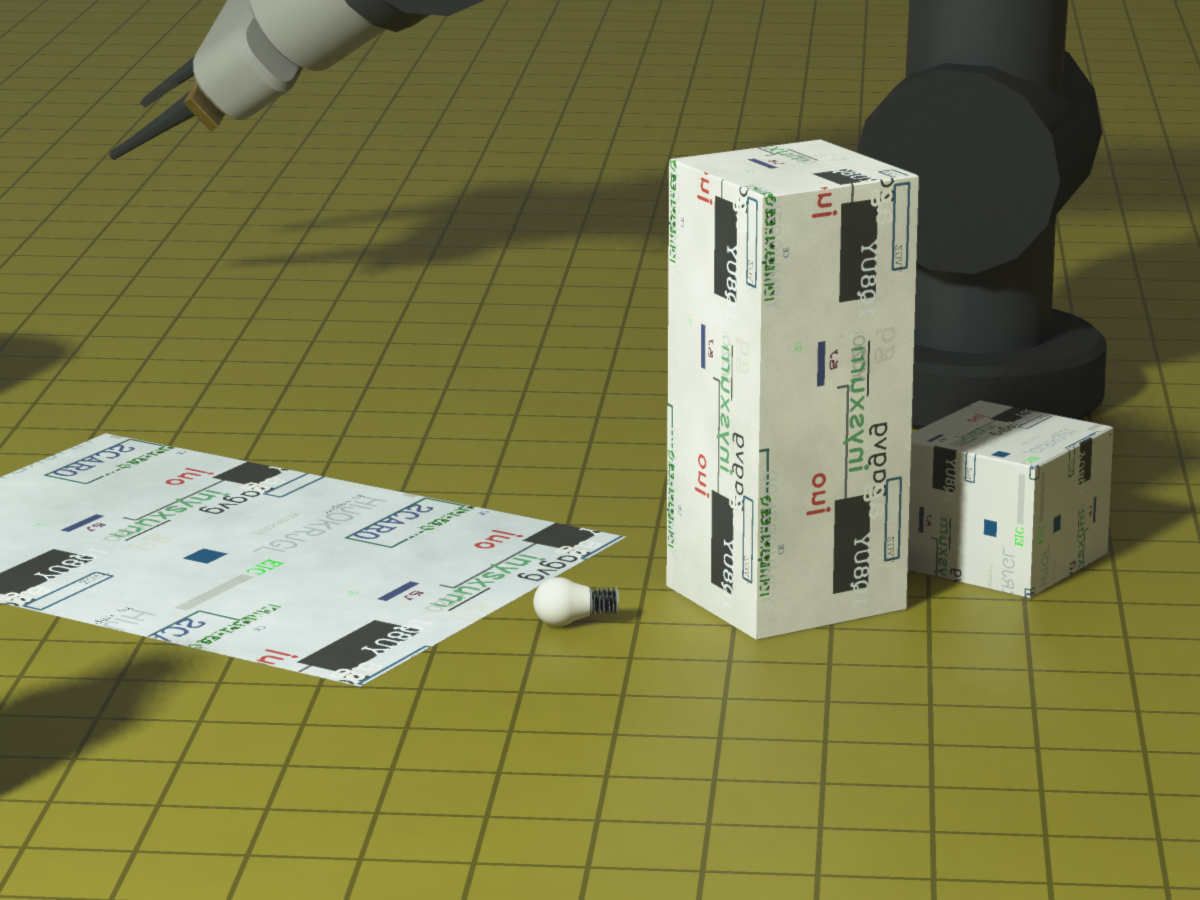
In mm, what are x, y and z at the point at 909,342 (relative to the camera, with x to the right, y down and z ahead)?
(128, -45, 1458)

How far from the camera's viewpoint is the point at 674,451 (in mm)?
1498

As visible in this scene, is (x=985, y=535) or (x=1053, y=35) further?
(x=1053, y=35)

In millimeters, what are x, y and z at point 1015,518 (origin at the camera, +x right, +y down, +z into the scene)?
(177, 29, 1503)

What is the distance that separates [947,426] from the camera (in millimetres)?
1544

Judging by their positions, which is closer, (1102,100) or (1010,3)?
(1010,3)

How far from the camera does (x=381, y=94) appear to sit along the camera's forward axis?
2.473m

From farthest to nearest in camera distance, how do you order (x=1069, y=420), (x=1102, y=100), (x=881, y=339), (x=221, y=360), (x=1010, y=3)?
1. (x=1102, y=100)
2. (x=221, y=360)
3. (x=1010, y=3)
4. (x=1069, y=420)
5. (x=881, y=339)

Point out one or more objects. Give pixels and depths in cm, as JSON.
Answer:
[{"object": "box", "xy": [790, 385], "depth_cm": 143.5}]

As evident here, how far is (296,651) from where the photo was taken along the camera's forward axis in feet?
4.757

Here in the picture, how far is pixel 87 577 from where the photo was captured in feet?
5.034

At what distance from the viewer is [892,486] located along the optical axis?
4.837 feet

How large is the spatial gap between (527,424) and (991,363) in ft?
0.756

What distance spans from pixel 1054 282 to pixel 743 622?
589 millimetres

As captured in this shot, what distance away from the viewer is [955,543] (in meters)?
1.524

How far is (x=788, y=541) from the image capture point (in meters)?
1.456

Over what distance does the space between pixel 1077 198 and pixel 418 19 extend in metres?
0.560

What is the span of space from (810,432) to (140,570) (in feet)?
1.016
